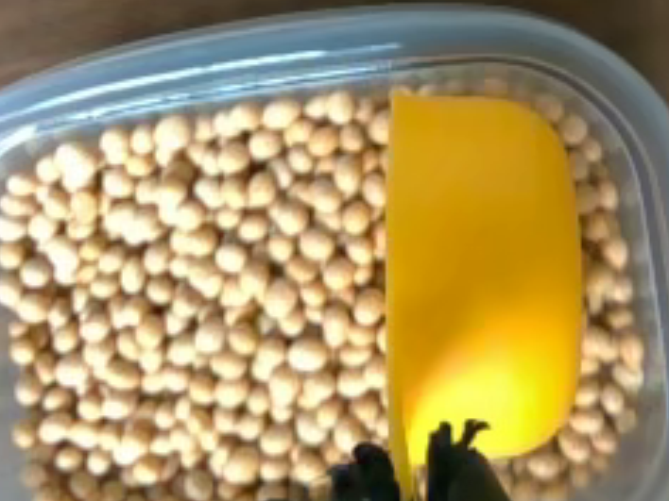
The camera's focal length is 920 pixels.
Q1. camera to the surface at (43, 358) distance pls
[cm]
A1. 20.8 cm

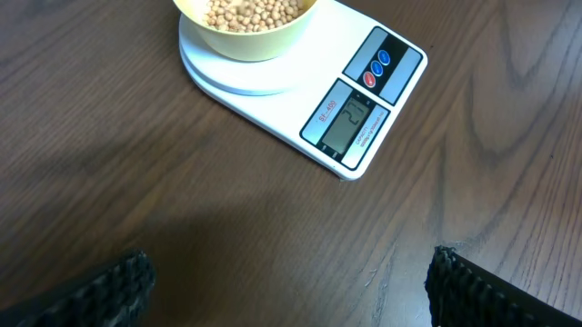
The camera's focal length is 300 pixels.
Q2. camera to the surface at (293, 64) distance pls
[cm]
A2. 25.0 cm

